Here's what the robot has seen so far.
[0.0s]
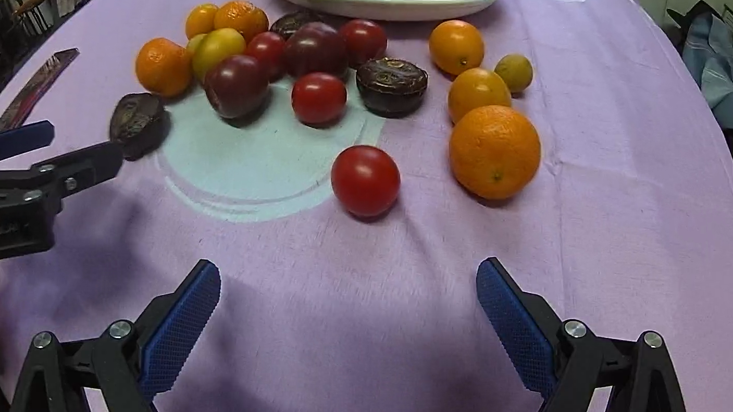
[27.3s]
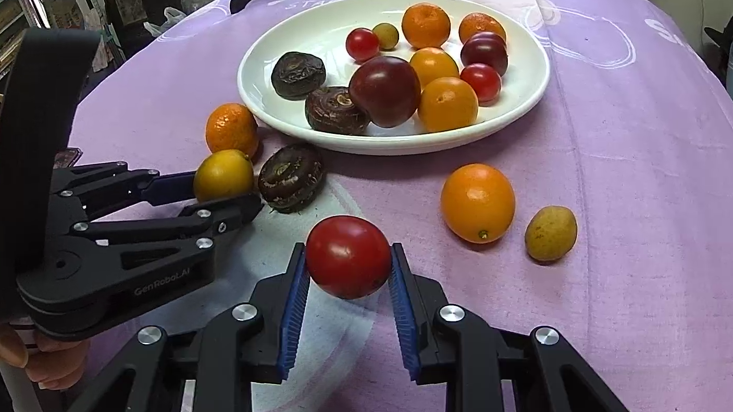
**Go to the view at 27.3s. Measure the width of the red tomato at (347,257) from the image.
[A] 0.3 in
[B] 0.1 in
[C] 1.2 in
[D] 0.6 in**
C

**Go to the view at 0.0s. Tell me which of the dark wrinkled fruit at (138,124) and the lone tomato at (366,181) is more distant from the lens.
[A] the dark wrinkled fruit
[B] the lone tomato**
A

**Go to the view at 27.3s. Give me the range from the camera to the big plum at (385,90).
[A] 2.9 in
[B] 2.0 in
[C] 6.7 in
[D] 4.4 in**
C

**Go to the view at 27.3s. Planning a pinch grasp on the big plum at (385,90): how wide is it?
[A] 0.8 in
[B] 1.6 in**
B

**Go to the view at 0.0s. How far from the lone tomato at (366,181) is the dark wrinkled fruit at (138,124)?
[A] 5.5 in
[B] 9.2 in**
A

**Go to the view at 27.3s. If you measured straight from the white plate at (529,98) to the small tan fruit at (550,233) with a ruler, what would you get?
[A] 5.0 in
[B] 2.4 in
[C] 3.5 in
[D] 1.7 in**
C

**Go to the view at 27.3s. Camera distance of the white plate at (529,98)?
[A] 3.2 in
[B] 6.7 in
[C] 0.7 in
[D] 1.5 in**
B

